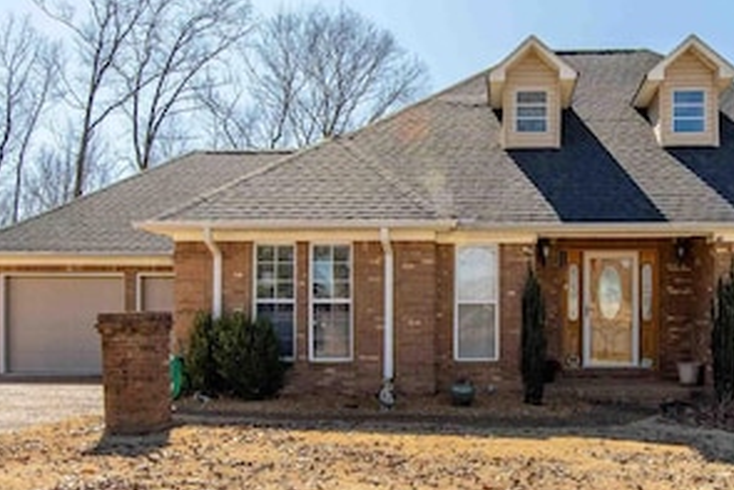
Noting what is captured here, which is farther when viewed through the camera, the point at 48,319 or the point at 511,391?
the point at 48,319

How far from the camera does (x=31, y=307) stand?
18.0 meters

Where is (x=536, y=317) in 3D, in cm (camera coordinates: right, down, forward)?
(261, 111, 1144)

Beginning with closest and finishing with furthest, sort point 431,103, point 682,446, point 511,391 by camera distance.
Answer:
point 682,446
point 511,391
point 431,103

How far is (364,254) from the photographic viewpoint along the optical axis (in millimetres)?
12292

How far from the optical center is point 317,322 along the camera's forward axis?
12.5 metres

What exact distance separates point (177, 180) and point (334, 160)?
6796mm

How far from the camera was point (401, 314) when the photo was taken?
1208cm

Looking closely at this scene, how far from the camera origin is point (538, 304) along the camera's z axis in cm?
1150

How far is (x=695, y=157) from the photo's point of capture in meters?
13.1

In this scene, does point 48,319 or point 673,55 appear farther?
point 48,319

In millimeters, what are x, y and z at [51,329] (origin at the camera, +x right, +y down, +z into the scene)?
(-6709, 1904, 17972)

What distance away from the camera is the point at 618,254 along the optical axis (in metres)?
13.3

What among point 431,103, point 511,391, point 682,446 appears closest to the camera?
point 682,446

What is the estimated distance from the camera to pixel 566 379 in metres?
12.6

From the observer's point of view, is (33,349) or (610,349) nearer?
(610,349)

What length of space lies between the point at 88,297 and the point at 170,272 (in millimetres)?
2040

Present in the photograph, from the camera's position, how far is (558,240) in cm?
1324

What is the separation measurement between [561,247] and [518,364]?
2593mm

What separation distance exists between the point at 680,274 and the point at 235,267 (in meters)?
7.59

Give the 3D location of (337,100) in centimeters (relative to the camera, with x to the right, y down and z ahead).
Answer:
(-112, -638, 3555)

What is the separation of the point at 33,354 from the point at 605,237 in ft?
41.2

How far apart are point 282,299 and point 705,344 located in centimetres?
693
